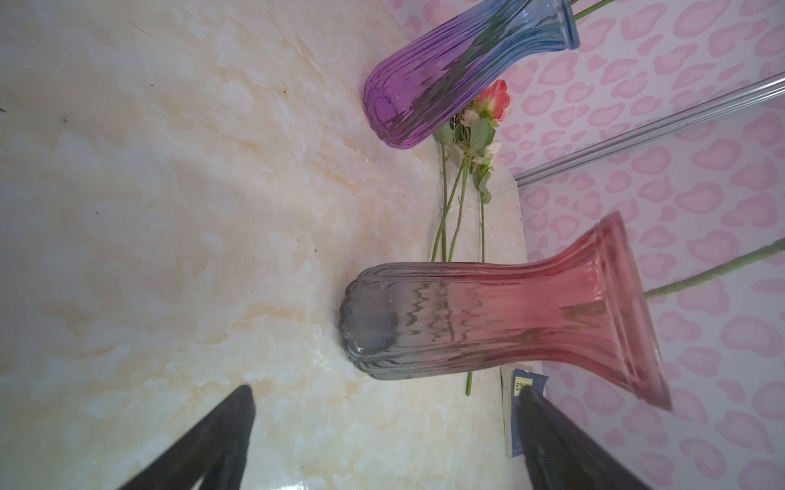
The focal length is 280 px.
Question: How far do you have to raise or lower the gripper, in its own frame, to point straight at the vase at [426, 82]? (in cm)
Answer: up by 10.2cm

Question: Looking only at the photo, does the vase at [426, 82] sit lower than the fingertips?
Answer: no

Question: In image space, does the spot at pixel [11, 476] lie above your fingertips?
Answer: no

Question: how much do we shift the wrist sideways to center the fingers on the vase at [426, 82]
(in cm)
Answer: right by 5.6cm

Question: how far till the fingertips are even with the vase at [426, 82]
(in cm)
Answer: around 29.9cm

